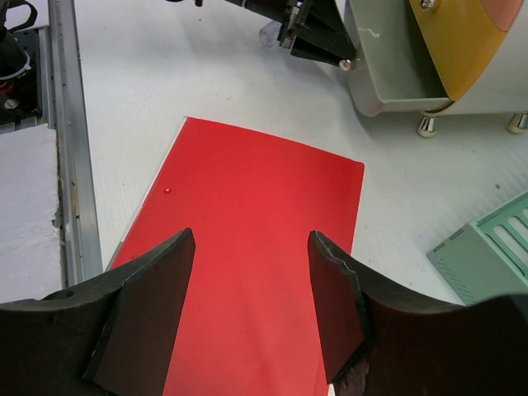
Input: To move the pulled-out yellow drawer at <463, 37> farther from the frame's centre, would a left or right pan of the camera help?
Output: left
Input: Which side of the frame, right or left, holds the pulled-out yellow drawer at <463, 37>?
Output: right
